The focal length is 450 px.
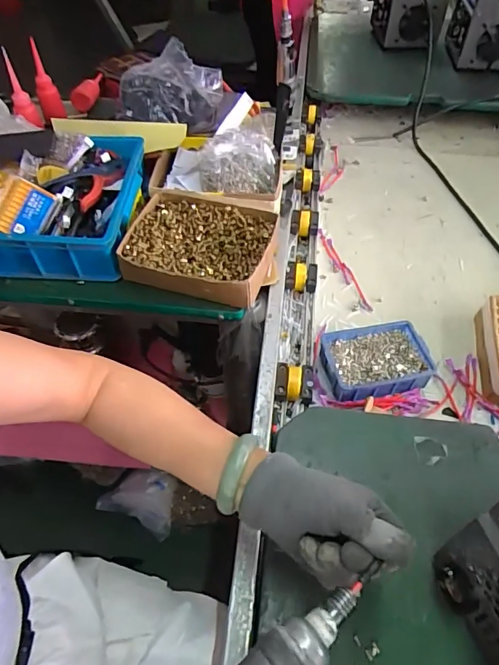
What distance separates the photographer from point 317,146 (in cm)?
102.3

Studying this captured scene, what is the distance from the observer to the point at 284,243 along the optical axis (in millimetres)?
759

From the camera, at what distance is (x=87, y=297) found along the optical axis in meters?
0.674

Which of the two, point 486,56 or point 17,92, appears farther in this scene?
point 486,56

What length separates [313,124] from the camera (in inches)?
43.56

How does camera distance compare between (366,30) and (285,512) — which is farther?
(366,30)

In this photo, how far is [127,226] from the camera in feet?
2.313

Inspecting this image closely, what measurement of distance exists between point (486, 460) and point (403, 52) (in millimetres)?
1210

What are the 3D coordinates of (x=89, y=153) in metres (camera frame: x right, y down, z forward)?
(-0.276, -0.309, 0.769)

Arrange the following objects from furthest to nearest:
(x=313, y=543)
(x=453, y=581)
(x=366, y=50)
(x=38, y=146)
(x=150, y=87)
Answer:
(x=366, y=50), (x=150, y=87), (x=38, y=146), (x=453, y=581), (x=313, y=543)

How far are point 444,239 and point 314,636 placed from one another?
77.9 cm

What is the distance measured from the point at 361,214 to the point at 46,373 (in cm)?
73.5

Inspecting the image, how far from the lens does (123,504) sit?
120.3cm

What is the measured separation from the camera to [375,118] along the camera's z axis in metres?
1.219

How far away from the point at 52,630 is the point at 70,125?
2.602 ft

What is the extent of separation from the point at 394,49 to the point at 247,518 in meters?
1.377

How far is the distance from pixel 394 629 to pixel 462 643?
58 millimetres

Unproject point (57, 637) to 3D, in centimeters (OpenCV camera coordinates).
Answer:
(-17.8, 28.4, 43.0)

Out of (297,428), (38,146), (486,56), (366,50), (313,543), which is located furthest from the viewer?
(366,50)

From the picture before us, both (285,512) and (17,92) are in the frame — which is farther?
(17,92)

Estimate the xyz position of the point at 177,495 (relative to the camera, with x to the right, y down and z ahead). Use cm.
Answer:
(-18.7, 42.2, 118.8)

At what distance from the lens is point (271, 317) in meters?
0.647

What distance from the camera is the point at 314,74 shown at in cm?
121.5
